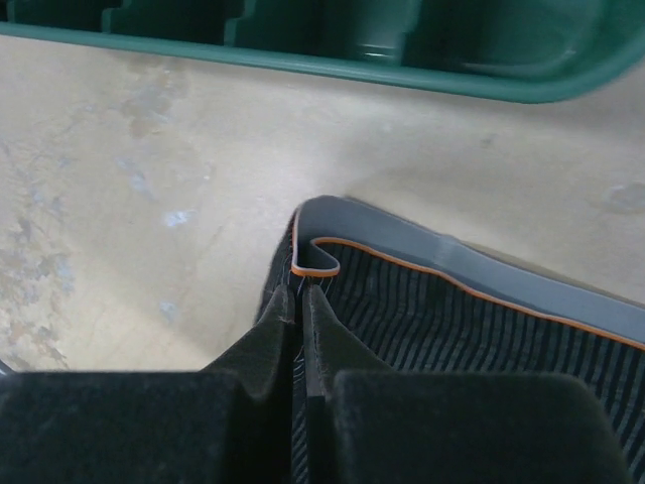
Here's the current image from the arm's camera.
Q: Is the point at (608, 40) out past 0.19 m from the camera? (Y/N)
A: N
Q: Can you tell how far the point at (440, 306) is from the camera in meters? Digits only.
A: 0.218
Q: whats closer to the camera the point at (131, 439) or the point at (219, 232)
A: point at (131, 439)
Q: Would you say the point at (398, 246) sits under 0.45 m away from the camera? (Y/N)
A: Y
